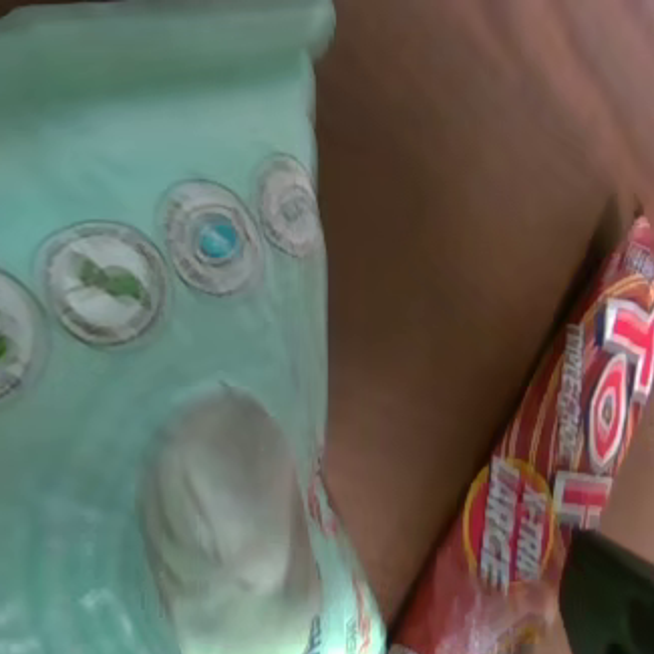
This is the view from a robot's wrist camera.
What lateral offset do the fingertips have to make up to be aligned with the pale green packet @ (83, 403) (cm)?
left: 1.8 cm
